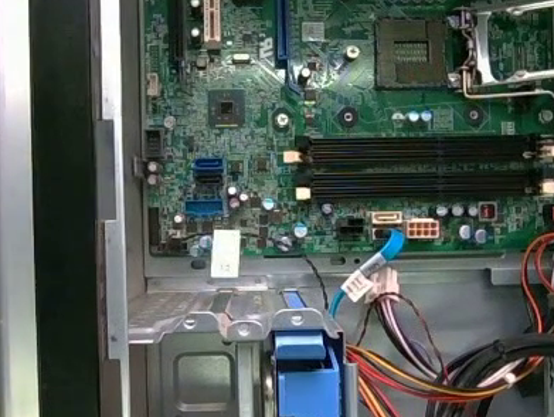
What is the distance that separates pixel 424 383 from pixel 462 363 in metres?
0.038

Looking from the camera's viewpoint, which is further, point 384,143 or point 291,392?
point 384,143

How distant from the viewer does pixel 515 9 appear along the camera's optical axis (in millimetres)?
328

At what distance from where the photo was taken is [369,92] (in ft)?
1.108

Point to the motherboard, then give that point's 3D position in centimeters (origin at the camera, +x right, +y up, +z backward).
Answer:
[380,47], at (6.1, 9.5, -33.7)

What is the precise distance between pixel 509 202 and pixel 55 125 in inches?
10.51

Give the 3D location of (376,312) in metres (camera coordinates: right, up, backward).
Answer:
(0.060, -0.063, -0.340)

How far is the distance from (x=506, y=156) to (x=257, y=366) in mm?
217

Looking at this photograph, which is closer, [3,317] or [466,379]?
[466,379]

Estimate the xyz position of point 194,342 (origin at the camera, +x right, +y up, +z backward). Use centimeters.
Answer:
(-5.1, -8.3, -34.3)

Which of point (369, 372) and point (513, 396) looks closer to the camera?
point (369, 372)

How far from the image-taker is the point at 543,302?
0.335 meters

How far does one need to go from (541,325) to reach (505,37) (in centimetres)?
17.2

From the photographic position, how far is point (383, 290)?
0.325 metres

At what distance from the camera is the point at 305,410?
189 millimetres

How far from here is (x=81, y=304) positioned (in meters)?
0.172

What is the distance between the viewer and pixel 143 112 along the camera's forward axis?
1.089ft

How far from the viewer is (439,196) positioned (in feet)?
1.084
